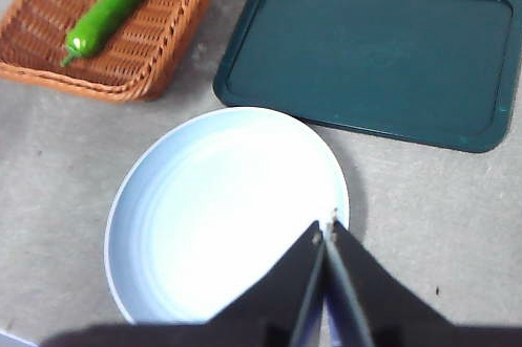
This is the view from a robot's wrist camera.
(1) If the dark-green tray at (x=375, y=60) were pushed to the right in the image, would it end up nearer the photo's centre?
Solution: no
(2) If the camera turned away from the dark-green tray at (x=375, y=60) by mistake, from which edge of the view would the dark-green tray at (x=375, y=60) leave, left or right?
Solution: right
